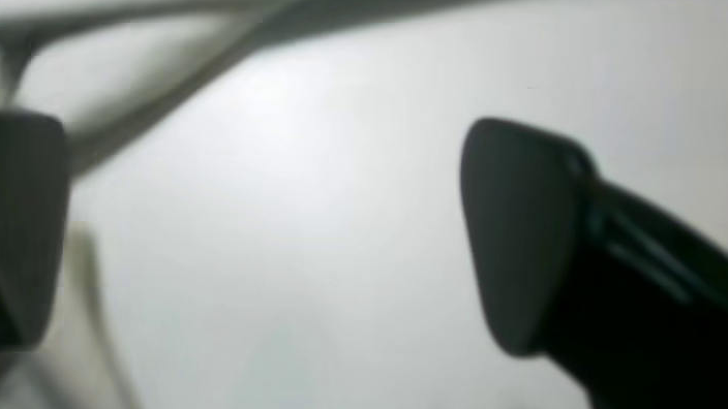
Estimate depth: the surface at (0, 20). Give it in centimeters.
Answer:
I'd estimate 21.8 cm.
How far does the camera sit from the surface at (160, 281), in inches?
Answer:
7.4 in, roughly.
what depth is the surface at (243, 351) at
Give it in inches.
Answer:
Approximately 7.2 in.
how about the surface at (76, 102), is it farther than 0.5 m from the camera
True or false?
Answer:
False
